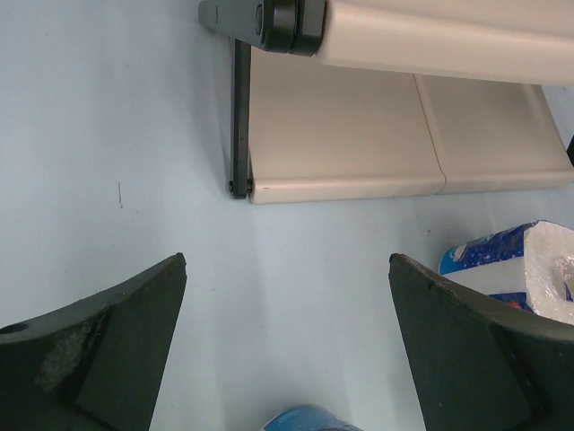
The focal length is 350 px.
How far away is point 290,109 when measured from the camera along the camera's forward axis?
1.245 ft

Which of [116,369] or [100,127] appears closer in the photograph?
[116,369]

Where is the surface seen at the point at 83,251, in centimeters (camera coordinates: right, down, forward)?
(-18.0, 2.9, 30.3)

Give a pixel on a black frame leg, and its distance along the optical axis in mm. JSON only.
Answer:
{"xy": [240, 117], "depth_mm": 308}

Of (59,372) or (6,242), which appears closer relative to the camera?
(59,372)

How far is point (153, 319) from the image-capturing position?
0.372 ft

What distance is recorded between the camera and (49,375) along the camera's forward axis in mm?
65

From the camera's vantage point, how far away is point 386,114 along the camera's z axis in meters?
0.416

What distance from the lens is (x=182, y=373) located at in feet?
0.971

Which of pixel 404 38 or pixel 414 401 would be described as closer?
pixel 404 38

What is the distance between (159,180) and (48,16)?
0.211 m

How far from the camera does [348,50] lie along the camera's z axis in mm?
165

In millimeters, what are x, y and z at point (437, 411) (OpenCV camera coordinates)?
(43, 57, 102)

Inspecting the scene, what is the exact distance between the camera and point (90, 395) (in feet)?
0.256

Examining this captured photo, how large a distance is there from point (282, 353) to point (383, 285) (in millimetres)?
129

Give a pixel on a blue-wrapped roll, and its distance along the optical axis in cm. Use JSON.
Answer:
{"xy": [529, 269], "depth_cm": 29.3}

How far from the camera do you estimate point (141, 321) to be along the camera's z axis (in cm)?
10.4

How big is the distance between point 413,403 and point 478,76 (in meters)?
0.303

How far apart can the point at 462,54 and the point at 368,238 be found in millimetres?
230
